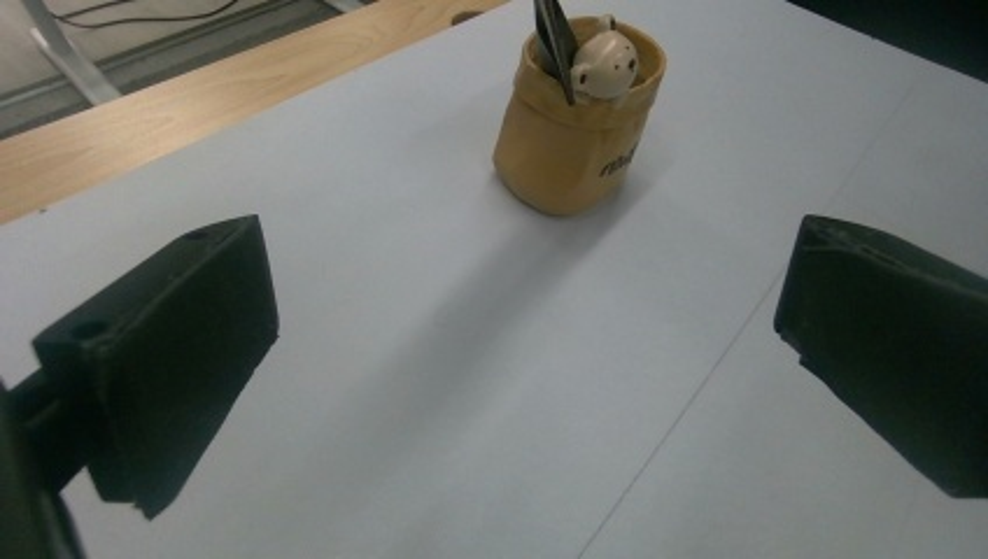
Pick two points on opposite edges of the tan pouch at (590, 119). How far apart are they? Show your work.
Actual span ≈ 6.9 cm
Edges: (513, 94), (639, 136)
Apparent span = √((639 - 513)² + (136 - 94)²) = 133 px
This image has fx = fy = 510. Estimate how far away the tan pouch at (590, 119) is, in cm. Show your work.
Distance = focal length · actual span / apparent span = 510 · 6.9 / 133 = 26.5 cm
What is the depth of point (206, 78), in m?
0.36
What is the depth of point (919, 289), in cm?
6.2
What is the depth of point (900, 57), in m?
0.44
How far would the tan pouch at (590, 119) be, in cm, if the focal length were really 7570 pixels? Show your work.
Distance = focal length · actual span / apparent span = 7570 · 6.9 / 133 = 392.7 cm
